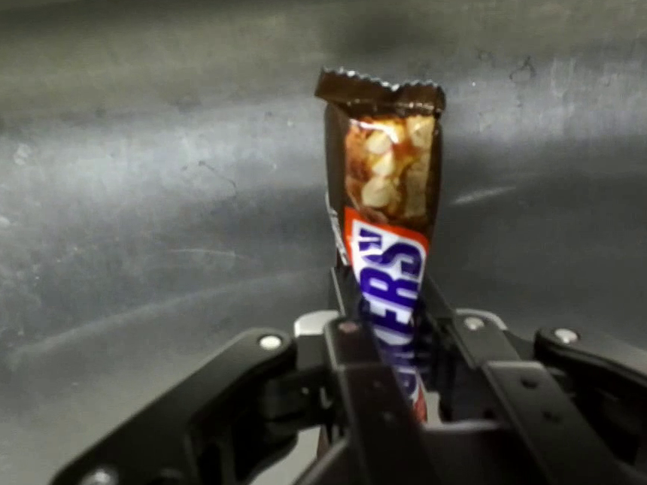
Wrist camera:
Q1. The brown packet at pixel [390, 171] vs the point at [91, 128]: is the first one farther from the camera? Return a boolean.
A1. False

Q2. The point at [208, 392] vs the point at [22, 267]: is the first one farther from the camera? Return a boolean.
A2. False

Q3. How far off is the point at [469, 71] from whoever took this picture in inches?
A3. About 6.7 inches.

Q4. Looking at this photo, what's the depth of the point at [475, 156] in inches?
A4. About 6.9 inches.

